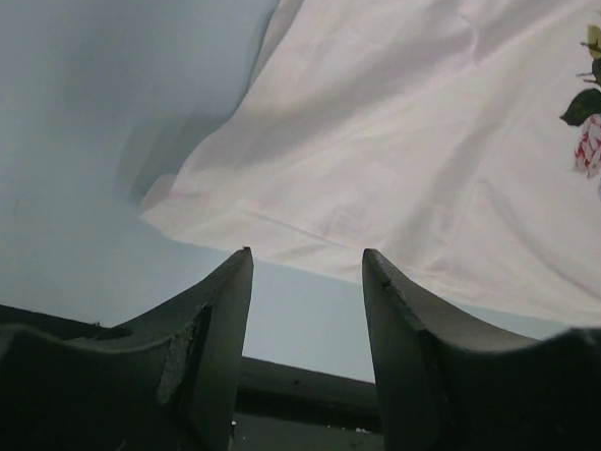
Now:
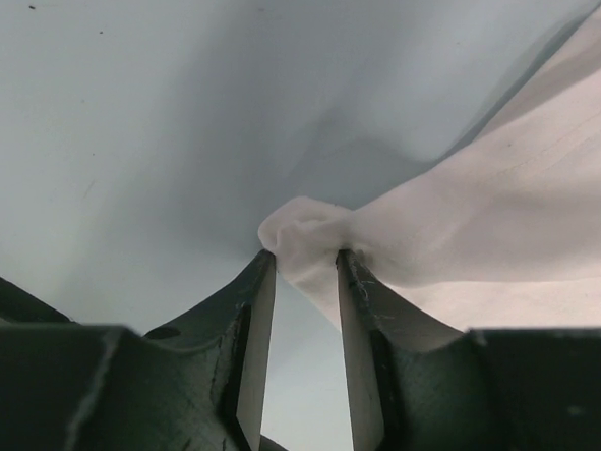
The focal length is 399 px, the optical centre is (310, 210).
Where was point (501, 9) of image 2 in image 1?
[226, 18]
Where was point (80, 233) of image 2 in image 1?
[22, 237]
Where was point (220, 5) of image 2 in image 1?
[65, 61]
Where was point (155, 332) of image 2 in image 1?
on the gripper
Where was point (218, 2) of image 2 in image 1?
[63, 60]
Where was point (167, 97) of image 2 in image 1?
[51, 125]
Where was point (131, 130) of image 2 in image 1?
[35, 154]
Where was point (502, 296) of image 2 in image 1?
[310, 179]
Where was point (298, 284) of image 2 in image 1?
[183, 218]
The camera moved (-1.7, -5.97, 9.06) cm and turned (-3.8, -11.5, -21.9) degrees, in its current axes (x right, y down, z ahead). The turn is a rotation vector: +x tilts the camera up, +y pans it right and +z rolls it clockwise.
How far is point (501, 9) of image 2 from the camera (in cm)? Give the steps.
In image 1: (226, 18)
Lens distortion: small
With the camera's turn undone = (226, 18) rotated by (3.8, 11.5, 21.9) degrees = (389, -17)
Disparity in x = 389 − 501 = -112 px
Pixels from centre = 389 − 310 = 79 px
Depth = (focal length × move right − pixels from centre × move ahead) / disparity = (399 × (-1.7) − 79 × 9.06) / (-112) = (-678.3 − 715.74) / (-112) = -1394.04 / (-112) = 12.4 cm
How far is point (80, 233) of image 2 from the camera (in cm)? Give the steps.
In image 1: (22, 237)
Lens distortion: small
With the camera's turn undone = (22, 237) rotated by (3.8, 11.5, 21.9) degrees = (141, 126)
Disparity in y = 126 − 233 = -107 px
Pixels from centre = 126 − 210 = -84 px
Depth = (focal length × move down − pixels from centre × move ahead) / disparity = (399 × (-5.97) − (-84) × 9.06) / (-107) = (-2382.03 − (-761.04)) / (-107) = -1620.99 / (-107) = 15.1 cm
